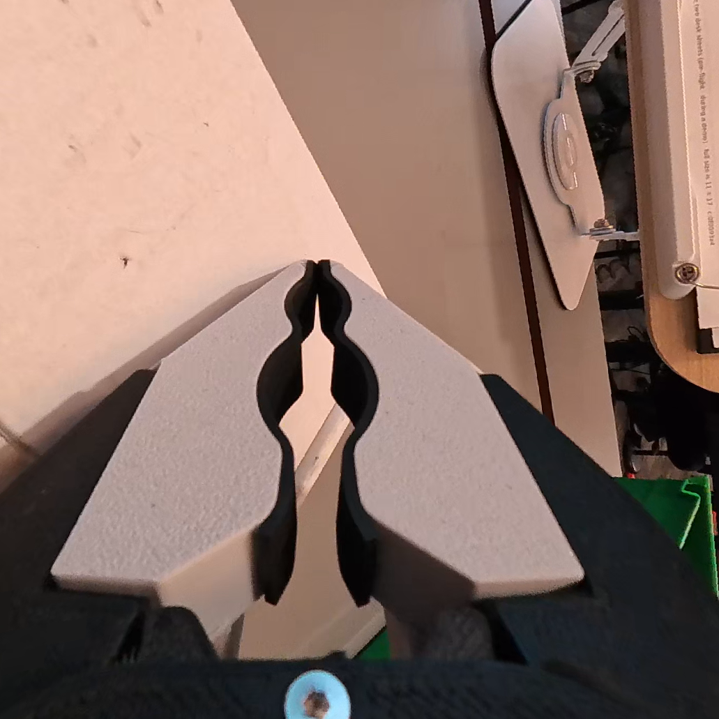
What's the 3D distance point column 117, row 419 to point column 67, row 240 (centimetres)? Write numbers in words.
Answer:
four centimetres
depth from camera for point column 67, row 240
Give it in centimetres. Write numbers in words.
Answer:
ten centimetres
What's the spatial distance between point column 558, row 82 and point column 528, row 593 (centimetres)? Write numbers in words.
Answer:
fifty centimetres
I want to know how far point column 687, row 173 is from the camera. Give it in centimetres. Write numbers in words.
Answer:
thirty-one centimetres
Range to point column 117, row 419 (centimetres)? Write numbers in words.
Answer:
eight centimetres
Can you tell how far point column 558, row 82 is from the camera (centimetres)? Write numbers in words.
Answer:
forty-seven centimetres
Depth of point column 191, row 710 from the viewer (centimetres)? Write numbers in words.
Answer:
five centimetres
